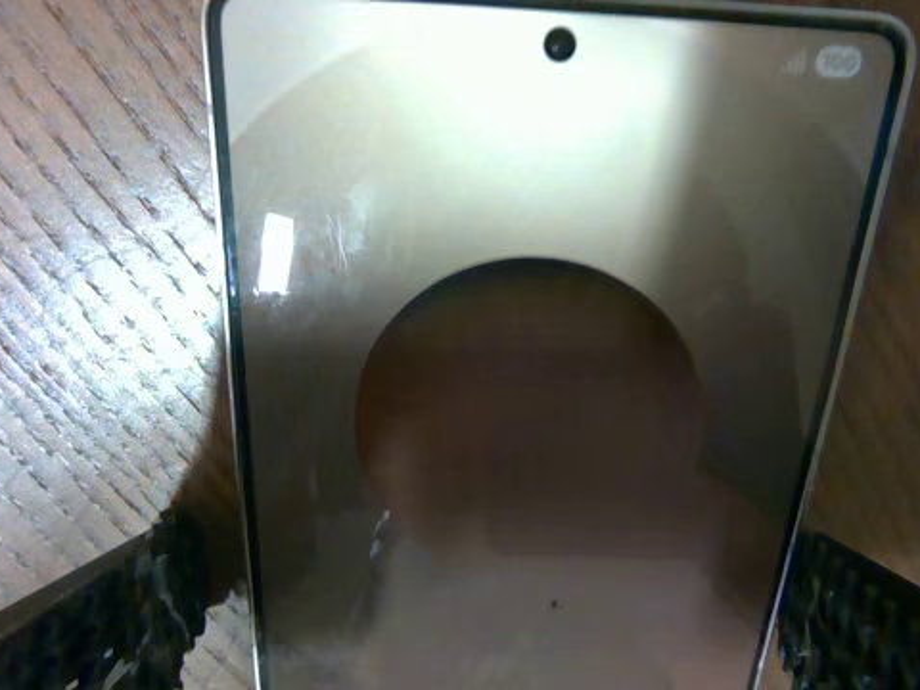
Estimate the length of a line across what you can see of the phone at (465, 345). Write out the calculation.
Actual span ≈ 8.2 cm
Edge pixels: (229, 345), (844, 345)
Span in the image = 844 - 229 = 615 px
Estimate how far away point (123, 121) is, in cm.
7.7
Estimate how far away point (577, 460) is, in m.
0.089
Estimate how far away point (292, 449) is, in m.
0.087
